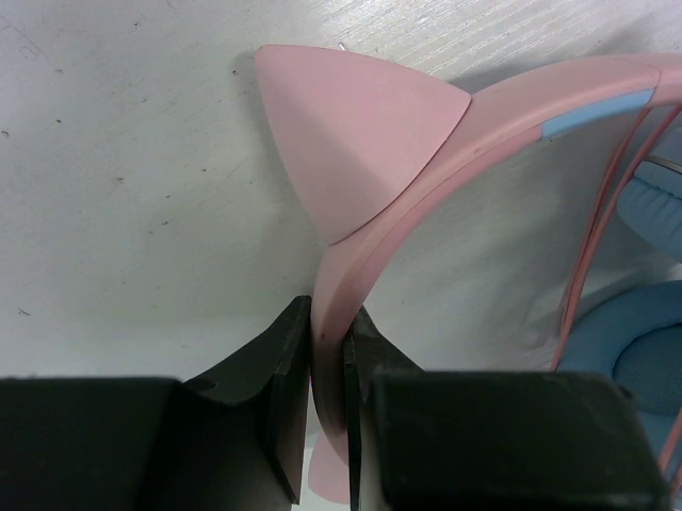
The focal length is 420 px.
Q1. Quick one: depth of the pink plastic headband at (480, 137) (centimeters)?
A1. I'd estimate 9.0 cm.

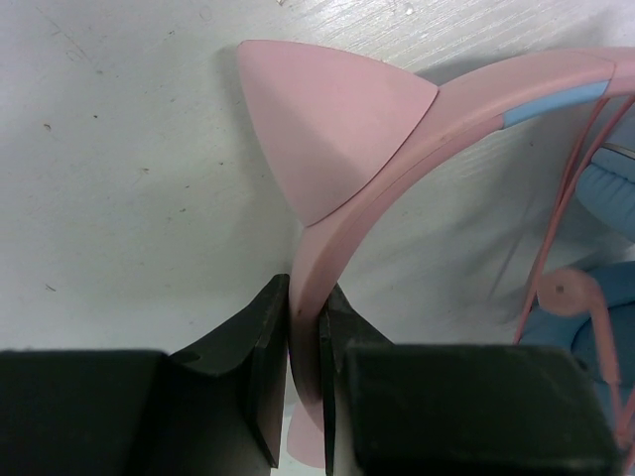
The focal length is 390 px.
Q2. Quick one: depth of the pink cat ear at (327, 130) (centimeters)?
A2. I'd estimate 9.8 cm.

